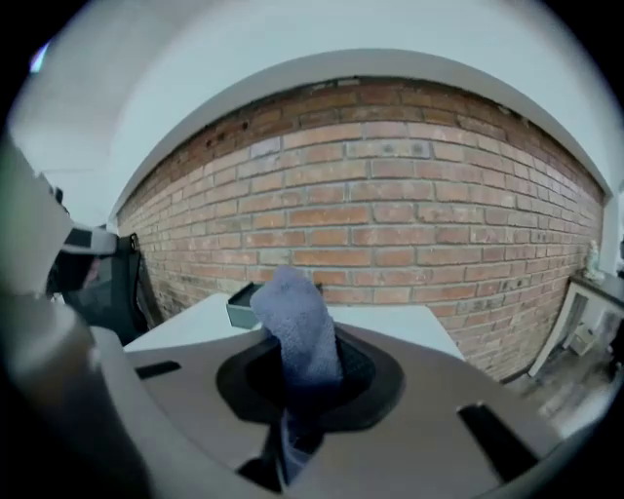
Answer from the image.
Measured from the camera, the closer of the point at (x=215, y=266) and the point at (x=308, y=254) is the point at (x=308, y=254).
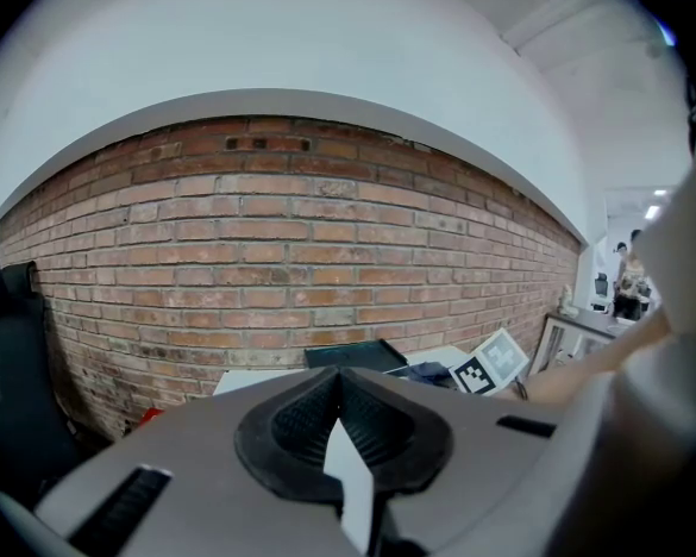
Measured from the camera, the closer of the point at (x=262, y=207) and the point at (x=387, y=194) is the point at (x=262, y=207).
